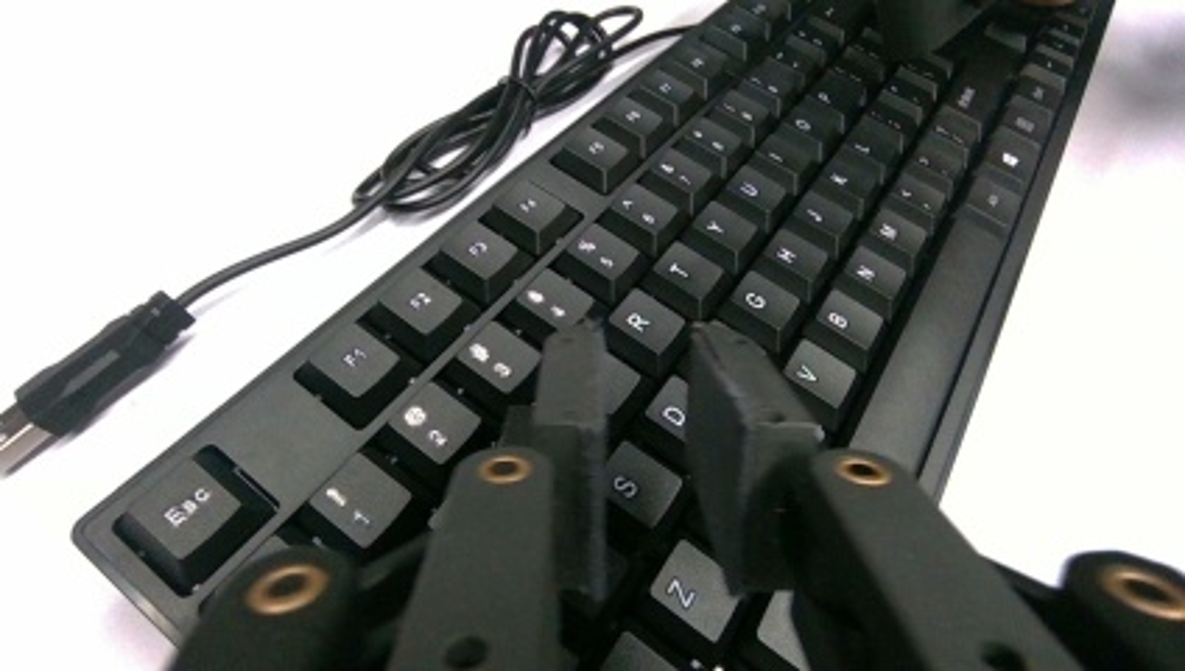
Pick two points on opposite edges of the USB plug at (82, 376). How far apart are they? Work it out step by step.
True size ≈ 1.3 cm
Edge pixels: (68, 355), (103, 406)
Apparent size = √((103 − 68)² + (406 − 355)²) = 62 px
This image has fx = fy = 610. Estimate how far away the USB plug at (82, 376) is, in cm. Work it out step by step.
Depth = focal length × true size / apparent size = 610 × 1.3 / 62 = 12.8 cm
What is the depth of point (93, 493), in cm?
12.1
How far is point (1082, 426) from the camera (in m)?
0.16
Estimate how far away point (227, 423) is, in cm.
11.4
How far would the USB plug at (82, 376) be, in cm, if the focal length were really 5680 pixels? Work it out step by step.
Depth = focal length × true size / apparent size = 5680 × 1.3 / 62 = 119.1 cm
